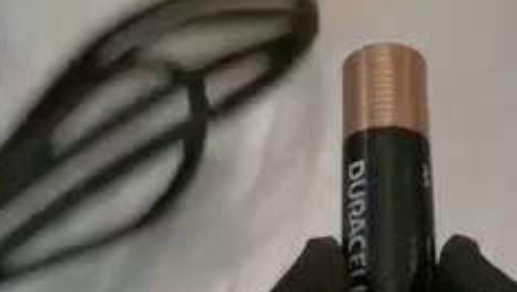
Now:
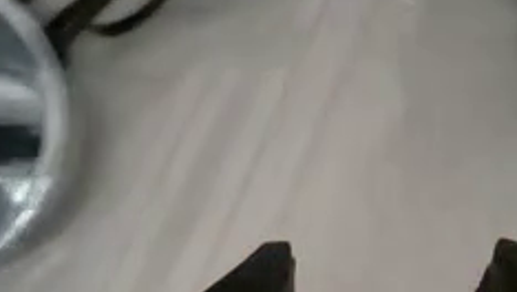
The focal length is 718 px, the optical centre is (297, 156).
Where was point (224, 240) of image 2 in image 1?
out of view
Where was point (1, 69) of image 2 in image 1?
out of view
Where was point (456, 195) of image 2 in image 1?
out of view
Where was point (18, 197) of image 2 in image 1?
out of view
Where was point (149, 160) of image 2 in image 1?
out of view
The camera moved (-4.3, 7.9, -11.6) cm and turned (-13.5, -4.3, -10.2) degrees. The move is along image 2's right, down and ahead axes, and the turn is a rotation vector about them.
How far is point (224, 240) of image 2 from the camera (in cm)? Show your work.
In image 1: out of view, so can't triangulate
Estimated depth ≈ 23.4 cm
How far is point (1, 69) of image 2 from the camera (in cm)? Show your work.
In image 1: out of view, so can't triangulate
Estimated depth ≈ 21.7 cm
